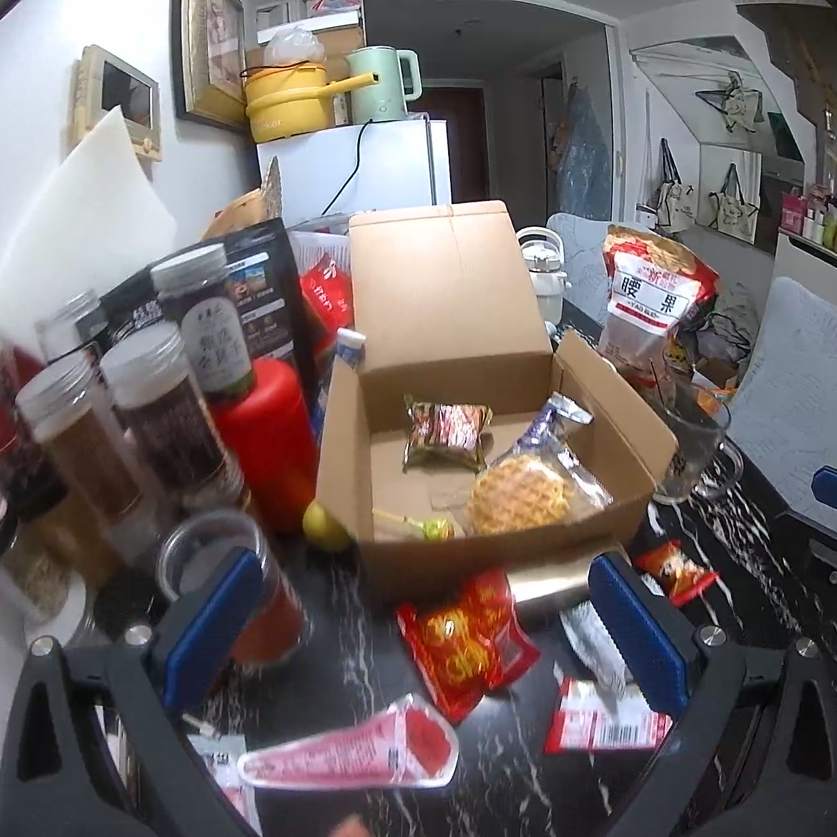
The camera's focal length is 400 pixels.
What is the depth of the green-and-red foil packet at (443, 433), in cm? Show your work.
Real size ≈ 8.1 cm
Endpoints: (409, 432), (482, 435)
Size in the image = √((482 − 409)² + (435 − 432)²) = 73 px
Depth = focal length × real size ÷ size in the image = 400 × 8.1 ÷ 73 = 44.4 cm
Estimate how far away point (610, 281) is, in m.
0.474
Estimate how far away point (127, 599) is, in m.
0.196
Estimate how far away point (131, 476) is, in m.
0.213
